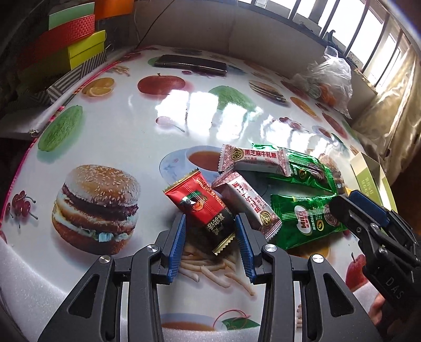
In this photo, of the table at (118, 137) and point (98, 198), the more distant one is the table at (118, 137).
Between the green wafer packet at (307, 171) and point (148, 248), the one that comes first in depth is point (148, 248).
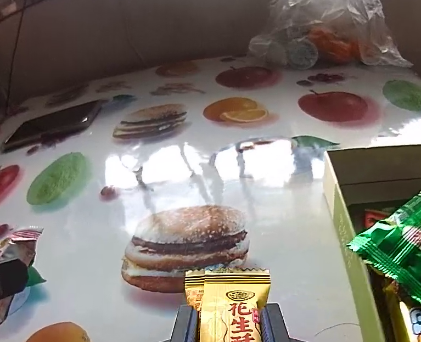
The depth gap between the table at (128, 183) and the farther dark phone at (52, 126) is 14.8cm.
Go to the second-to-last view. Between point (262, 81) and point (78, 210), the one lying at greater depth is point (262, 81).
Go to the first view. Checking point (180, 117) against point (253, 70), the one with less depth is point (180, 117).
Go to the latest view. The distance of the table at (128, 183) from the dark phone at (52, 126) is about 23.2cm.
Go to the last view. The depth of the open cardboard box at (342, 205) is 19.4cm.
